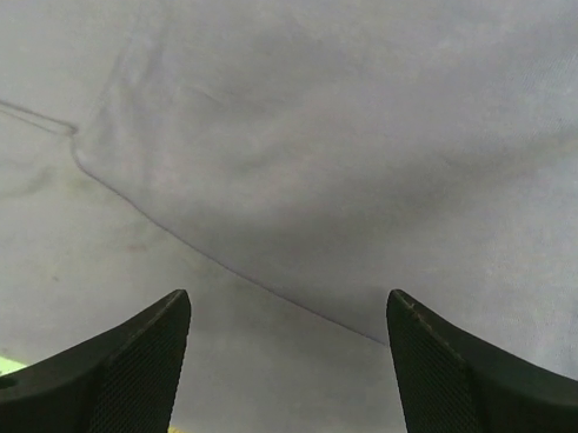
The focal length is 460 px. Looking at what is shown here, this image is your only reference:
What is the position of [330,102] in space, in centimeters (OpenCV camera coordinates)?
(1.3, -3.6, 15.0)

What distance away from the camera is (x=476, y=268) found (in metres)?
0.156

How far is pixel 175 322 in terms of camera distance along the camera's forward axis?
0.133 m

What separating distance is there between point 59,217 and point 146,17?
0.081m

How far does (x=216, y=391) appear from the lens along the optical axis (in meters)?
0.187

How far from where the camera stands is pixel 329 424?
0.598 ft

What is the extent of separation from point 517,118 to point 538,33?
0.024 m

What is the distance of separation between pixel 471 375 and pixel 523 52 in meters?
0.103

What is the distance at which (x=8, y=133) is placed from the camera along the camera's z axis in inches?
6.73

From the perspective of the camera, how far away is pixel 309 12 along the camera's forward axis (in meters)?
0.145

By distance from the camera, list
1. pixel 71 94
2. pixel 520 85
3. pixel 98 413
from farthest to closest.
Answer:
pixel 71 94, pixel 520 85, pixel 98 413

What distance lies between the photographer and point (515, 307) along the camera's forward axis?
15.7cm

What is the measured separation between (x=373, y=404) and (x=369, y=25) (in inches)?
5.34

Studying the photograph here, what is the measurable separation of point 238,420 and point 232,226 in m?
0.085

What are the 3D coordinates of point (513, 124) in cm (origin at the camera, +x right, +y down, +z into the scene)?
(6.9, -2.8, 14.3)

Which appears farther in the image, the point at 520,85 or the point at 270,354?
the point at 270,354

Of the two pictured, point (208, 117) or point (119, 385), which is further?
point (208, 117)

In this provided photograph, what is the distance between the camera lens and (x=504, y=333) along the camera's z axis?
160 mm

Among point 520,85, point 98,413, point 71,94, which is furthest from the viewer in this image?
point 71,94

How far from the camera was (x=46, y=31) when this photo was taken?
0.159m

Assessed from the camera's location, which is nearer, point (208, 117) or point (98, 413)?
point (98, 413)

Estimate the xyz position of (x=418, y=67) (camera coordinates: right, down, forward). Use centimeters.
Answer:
(4.0, -4.6, 14.4)

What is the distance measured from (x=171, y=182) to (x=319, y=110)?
0.191ft
